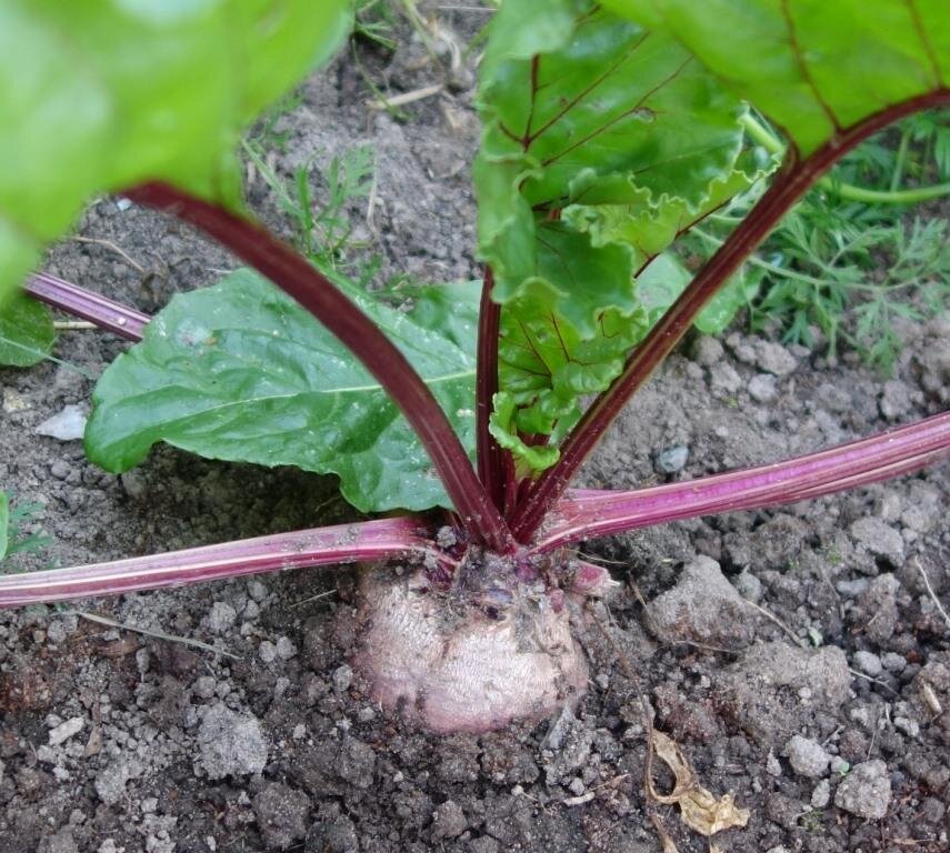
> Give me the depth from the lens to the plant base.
20 in
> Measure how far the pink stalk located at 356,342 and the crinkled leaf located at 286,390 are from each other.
5 in
